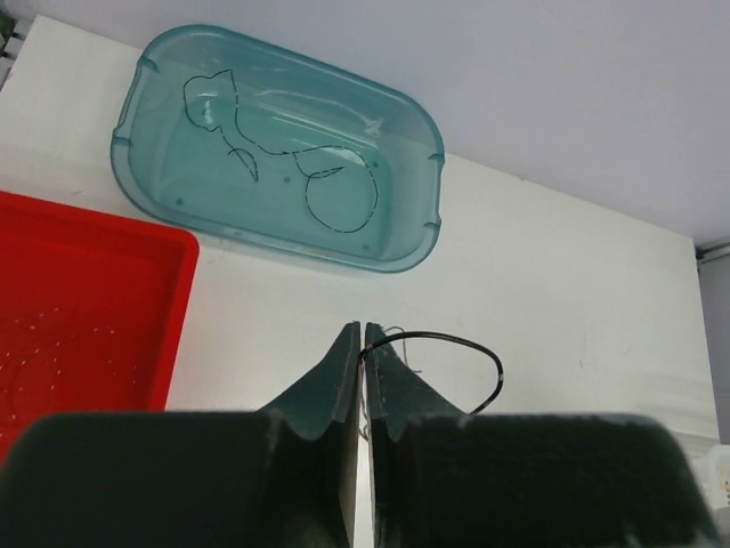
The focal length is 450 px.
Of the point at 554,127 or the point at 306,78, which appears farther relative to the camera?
the point at 554,127

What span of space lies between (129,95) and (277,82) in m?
0.181

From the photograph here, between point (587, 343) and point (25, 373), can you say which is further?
point (587, 343)

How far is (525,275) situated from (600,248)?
0.590ft

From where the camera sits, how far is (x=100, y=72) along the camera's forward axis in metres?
0.542

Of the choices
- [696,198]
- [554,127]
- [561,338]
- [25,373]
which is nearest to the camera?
[25,373]

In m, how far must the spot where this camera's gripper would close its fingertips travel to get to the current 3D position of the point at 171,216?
0.360

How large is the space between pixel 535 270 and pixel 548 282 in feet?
0.094

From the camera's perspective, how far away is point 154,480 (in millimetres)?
30

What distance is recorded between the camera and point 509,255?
685mm

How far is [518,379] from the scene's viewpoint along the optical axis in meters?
0.629

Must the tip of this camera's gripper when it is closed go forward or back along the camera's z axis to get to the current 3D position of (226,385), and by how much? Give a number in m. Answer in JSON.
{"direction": "forward", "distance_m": 0.345}

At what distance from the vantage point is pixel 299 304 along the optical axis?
1.800 feet

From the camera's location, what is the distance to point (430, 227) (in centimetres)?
55.0

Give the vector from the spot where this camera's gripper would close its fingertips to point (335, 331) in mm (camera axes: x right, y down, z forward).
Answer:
(-38, 45, 406)

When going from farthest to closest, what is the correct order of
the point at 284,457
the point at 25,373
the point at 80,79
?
1. the point at 80,79
2. the point at 25,373
3. the point at 284,457

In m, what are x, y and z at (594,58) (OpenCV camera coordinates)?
(0.257, -0.252, 0.502)

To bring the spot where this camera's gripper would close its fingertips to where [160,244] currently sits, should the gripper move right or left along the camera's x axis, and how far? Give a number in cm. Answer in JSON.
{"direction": "left", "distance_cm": 20.7}

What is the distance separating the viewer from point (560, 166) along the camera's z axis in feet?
2.293

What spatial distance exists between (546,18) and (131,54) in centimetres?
49.8

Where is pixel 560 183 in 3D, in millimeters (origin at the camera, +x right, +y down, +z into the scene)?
(321, -163, 742)

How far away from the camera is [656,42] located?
474 millimetres

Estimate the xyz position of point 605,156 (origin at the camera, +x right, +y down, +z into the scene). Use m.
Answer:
(0.354, -0.185, 0.662)

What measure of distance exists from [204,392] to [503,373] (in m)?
0.392

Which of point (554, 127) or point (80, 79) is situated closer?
point (80, 79)

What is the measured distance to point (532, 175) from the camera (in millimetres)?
730

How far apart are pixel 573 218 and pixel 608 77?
277 mm
